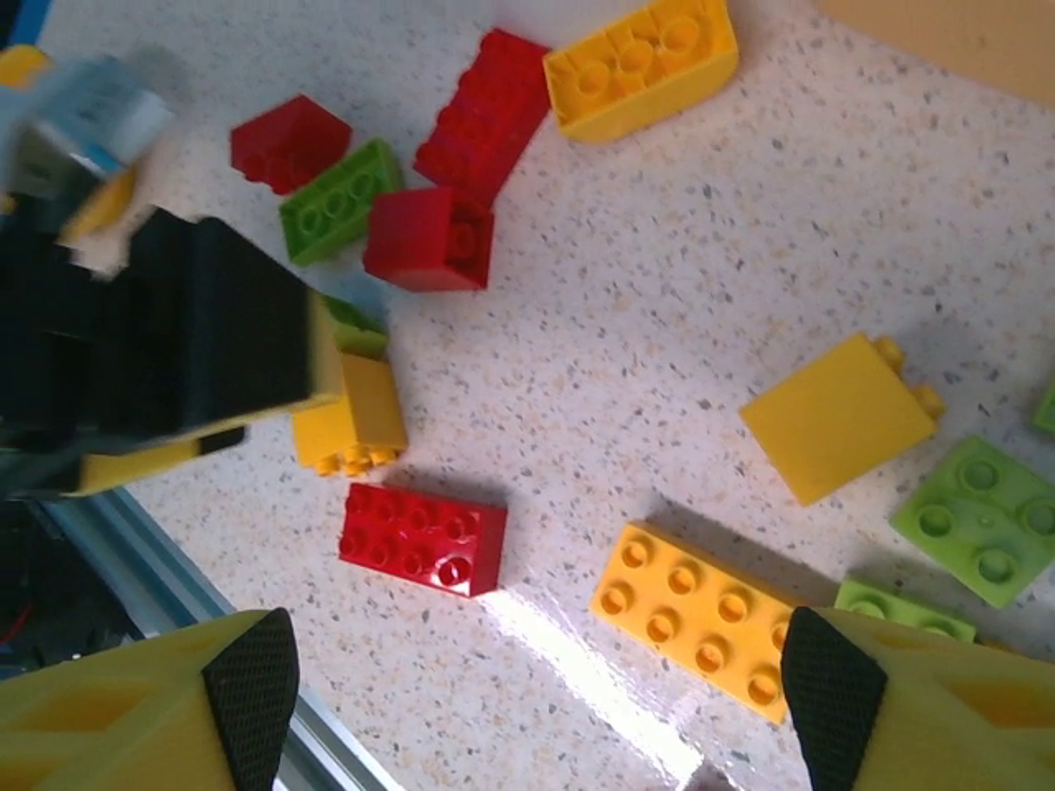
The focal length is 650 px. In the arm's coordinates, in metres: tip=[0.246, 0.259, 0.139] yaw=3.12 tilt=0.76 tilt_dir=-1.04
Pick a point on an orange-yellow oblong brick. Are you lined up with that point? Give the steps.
Orange-yellow oblong brick: pixel (693, 623)
Going straight down, the gripper lands at: (707, 572)
Gap right in the image ~ -0.005 m
Gap up in the image ~ -0.015 m
Image right, in the arm's axes = (cos(yaw), sin(yaw)) = (cos(3.12), sin(3.12)) = (-1.000, 0.022)
Image up, in the arm's axes = (-sin(yaw), cos(yaw)) = (-0.022, -1.000)
Move = gap right * image right + gap up * image up = -0.005 * (-1.000, 0.022) + (-0.015) * (-0.022, -1.000) = (0.005, 0.015) m
New position = tip + move = (0.246, 0.259) + (0.005, 0.015) = (0.251, 0.274) m
Length of the move = sqrt(0.005**2 + 0.015**2) = 0.016 m
Lined up (within 0.02 m)? 0.016 < 0.02, so yes
